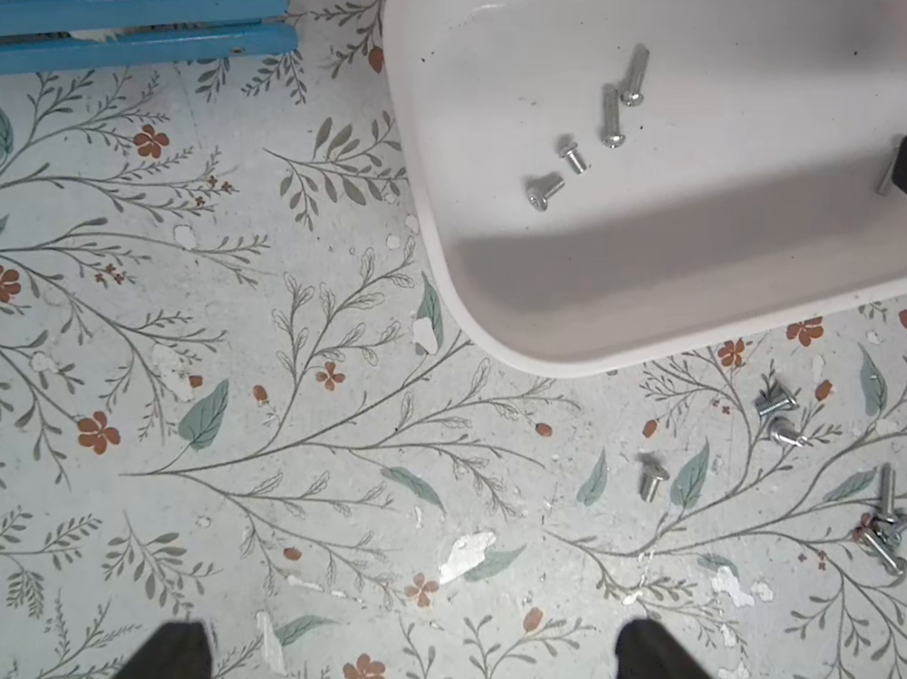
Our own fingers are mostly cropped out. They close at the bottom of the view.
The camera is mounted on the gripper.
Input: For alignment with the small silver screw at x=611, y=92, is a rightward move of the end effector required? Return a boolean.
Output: True
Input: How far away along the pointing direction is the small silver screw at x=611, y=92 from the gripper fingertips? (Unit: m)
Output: 0.218
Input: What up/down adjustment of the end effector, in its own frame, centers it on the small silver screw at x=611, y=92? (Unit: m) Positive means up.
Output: 0.047
